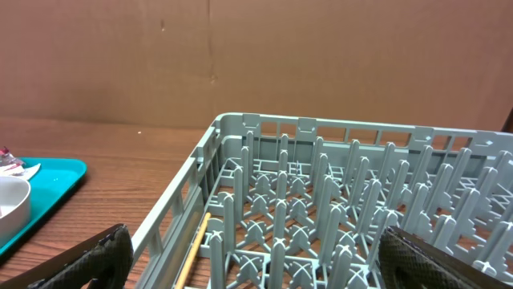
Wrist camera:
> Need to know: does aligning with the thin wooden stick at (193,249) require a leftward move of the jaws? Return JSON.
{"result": true}
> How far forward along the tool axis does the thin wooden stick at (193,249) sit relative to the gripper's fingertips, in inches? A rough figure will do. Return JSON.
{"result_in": 5}
